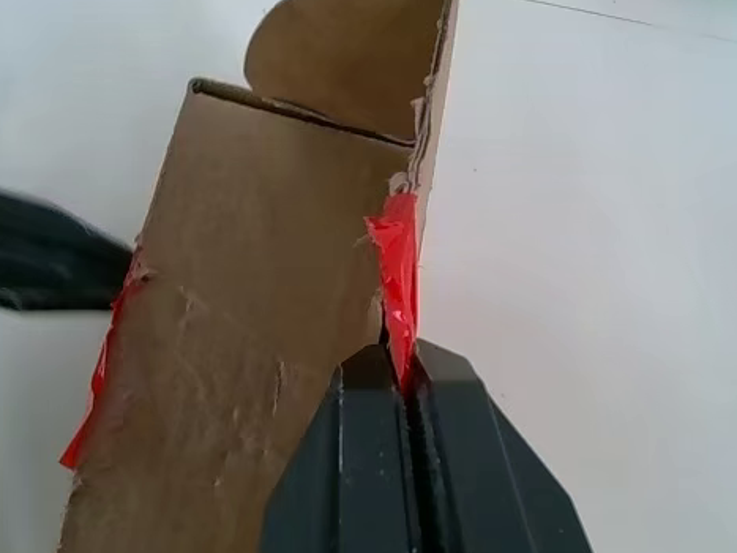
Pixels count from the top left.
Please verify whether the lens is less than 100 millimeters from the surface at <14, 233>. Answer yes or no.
No
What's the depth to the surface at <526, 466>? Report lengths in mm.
65 millimeters
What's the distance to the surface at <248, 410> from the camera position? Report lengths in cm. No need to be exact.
12 centimeters
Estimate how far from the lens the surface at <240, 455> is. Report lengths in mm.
118 millimeters
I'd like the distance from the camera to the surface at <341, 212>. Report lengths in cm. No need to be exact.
14 centimeters
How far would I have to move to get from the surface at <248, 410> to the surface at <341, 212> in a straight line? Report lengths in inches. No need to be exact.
2 inches
